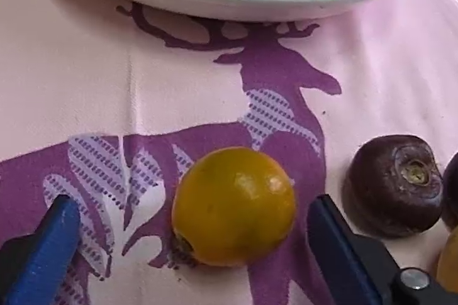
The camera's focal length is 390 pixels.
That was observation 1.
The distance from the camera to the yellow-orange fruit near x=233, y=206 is 10.3 cm.
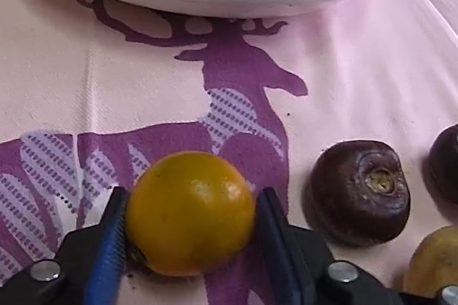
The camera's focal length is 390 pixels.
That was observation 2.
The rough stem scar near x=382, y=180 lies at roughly 12.8 cm from the camera.
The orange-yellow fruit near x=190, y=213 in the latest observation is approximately 3.7 cm in width.
